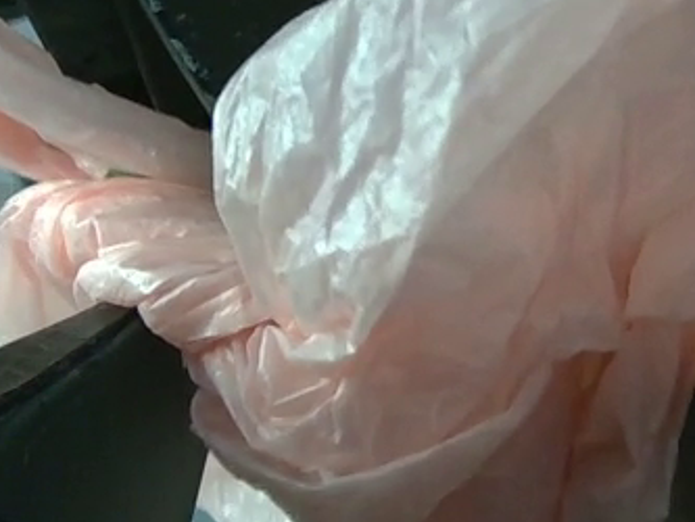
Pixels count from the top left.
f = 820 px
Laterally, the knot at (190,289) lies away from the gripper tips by 2.7 cm to the left.
